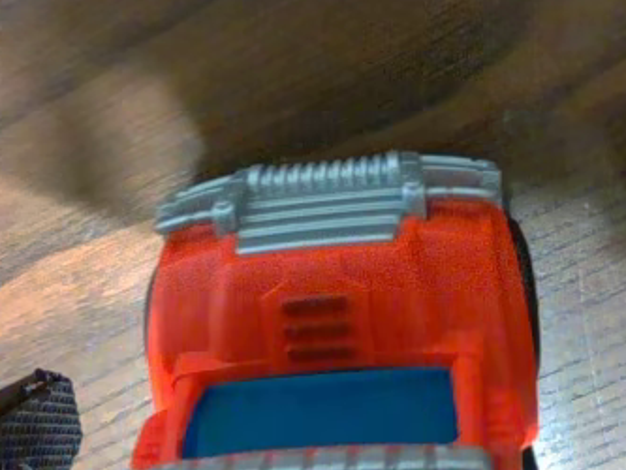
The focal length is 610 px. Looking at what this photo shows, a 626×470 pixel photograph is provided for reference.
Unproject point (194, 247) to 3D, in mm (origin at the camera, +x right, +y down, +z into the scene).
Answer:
(-18, 2, 96)

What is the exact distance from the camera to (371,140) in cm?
11.6

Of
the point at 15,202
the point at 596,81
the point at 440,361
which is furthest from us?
the point at 15,202

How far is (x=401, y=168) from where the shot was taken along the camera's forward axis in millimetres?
99

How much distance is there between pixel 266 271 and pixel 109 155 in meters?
0.053

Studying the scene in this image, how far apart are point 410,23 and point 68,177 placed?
0.075 meters

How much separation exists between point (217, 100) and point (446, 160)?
4.5cm

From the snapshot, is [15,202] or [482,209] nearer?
[482,209]

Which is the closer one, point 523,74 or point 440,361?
point 440,361

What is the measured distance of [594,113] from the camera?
0.356ft

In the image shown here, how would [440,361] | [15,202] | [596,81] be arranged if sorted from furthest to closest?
[15,202] → [596,81] → [440,361]

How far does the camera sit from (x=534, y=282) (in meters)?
0.121

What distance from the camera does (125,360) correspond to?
5.55 inches

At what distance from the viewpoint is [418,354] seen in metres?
0.084

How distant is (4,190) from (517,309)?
104 mm

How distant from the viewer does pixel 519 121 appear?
0.111 meters

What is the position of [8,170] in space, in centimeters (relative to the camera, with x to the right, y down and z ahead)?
(-6.2, -1.3, 12.8)

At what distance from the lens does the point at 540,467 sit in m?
0.137

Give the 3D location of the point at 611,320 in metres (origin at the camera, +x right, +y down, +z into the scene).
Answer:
(0.062, 0.018, 0.122)

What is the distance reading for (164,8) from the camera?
11.3cm

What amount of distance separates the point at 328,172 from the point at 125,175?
0.155 feet

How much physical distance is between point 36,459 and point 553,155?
99 mm

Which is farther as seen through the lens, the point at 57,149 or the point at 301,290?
the point at 57,149
